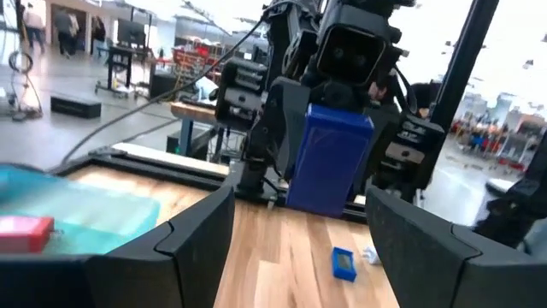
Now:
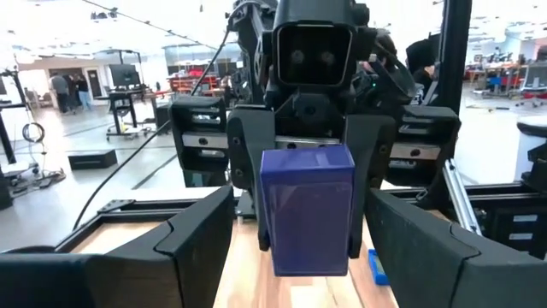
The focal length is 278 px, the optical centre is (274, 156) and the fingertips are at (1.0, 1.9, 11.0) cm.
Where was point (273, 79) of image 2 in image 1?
[312, 66]
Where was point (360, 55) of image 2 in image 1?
[384, 67]
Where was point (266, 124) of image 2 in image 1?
[303, 95]
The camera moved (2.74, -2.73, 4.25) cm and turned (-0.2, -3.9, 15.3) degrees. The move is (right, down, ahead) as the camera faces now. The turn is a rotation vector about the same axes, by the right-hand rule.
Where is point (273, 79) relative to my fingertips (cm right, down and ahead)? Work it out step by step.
Match in image 1: (312, 66)
Lens distortion: small
With the camera's turn undone = (312, 66) rotated by (0.2, 3.9, -15.3) degrees = (306, 55)
Parallax in x = 306 - 273 = 33 px
Pixels from centre = 306 - 274 = 32 px
Depth = (focal length * move right - pixels from centre * move ahead) / parallax = (278 * 2.74 - 32 * 4.25) / 33 = (761.72 - 136) / 33 = 625.72 / 33 = 19.0 cm
Right of the camera = (x - centre x) * depth / focal length = (273 - 274) * 19.0 / 278 = -0.1 cm
Down from the camera = (y - centre y) * depth / focal length = (79 - 156) * 19.0 / 278 = -5.3 cm
From the fingertips = (right, down, depth) - fingertips = (-0.1, -5.3, 19.0) - (1.0, 1.9, 11.0) = (-1.1, -7.2, 8.0) cm
If I closed now, would that point be between the fingertips? no
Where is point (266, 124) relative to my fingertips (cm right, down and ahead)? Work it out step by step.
Match in image 1: (303, 95)
Lens distortion: small
With the camera's turn undone = (303, 95) rotated by (0.2, 3.9, -15.3) degrees = (305, 85)
Parallax in x = 305 - 266 = 39 px
Pixels from centre = 305 - 274 = 31 px
Depth = (focal length * move right - pixels from centre * move ahead) / parallax = (278 * 2.74 - 31 * 4.25) / 39 = (761.72 - 131.75) / 39 = 629.97 / 39 = 16.2 cm
Right of the camera = (x - centre x) * depth / focal length = (266 - 274) * 16.2 / 278 = -0.5 cm
Down from the camera = (y - centre y) * depth / focal length = (124 - 156) * 16.2 / 278 = -1.9 cm
From the fingertips = (right, down, depth) - fingertips = (-0.5, -1.9, 16.2) - (1.0, 1.9, 11.0) = (-1.5, -3.8, 5.2) cm
If I closed now, would that point be between the fingertips? no
